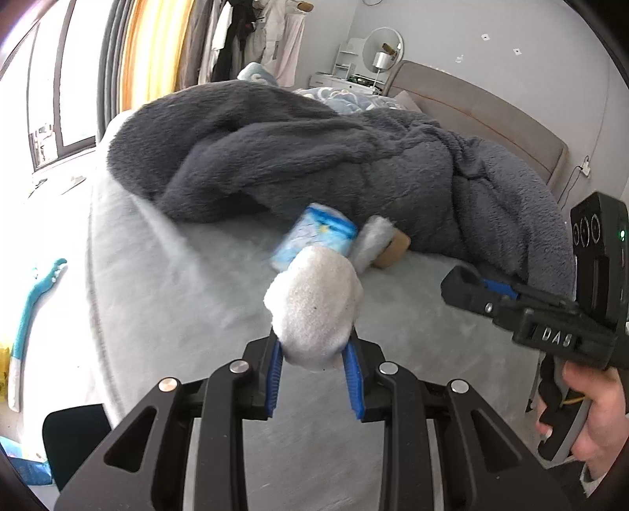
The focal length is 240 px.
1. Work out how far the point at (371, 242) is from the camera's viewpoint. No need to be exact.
Somewhere near 239 millimetres.
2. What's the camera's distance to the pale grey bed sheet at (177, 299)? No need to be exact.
Estimated at 174 millimetres.
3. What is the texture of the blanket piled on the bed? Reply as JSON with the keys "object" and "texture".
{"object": "blanket", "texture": "fluffy"}
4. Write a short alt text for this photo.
Gripper holding a white fabric bundle over a bed
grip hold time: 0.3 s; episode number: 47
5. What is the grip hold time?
0.3 s
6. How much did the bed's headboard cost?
Can't tell from the photo
